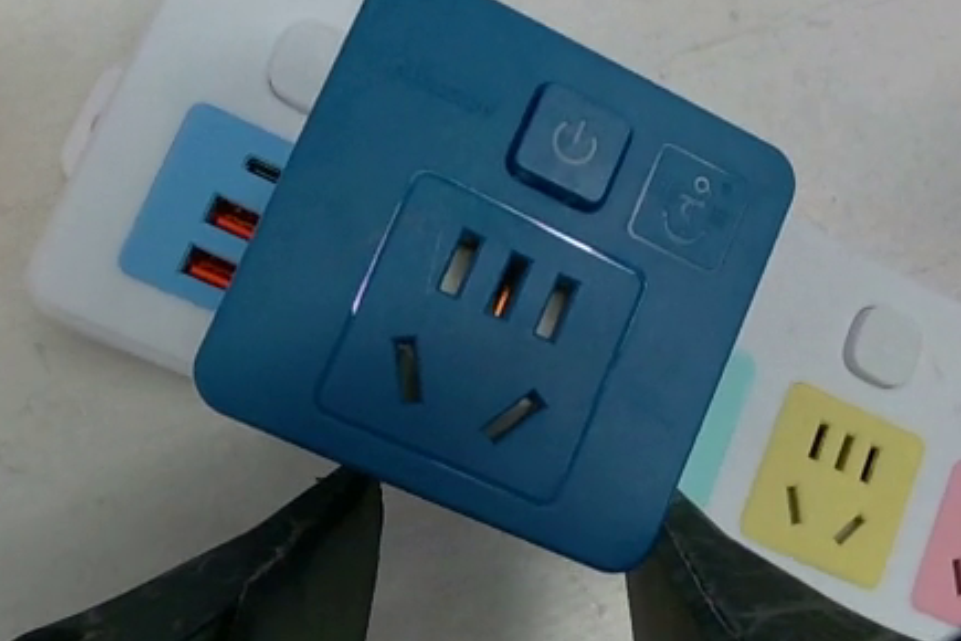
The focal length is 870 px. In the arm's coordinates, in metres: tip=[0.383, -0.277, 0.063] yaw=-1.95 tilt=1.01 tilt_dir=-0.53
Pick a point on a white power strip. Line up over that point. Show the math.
White power strip: pixel (935, 469)
Where the gripper would land: (497, 486)
Gap right in the picture ≈ 0.095 m
Gap up in the picture ≈ 0.003 m
Picture right, in the arm's axes = (cos(yaw), sin(yaw)) = (cos(-1.95), sin(-1.95)) = (-0.370, -0.929)
Picture up, in the arm's axes = (-sin(yaw), cos(yaw)) = (0.929, -0.370)
Move = gap right × picture right + gap up × picture up = 0.095 × (-0.370, -0.929) + 0.003 × (0.929, -0.370) = (-0.032, -0.089) m
Target = tip + move = (0.383, -0.277) + (-0.032, -0.089) = (0.351, -0.366) m
Length of the move = √((-0.032)² + (-0.089)²) = 0.095 m
Lined up to begin with (within 0.02 m)? 0.095 ≥ 0.02, so no
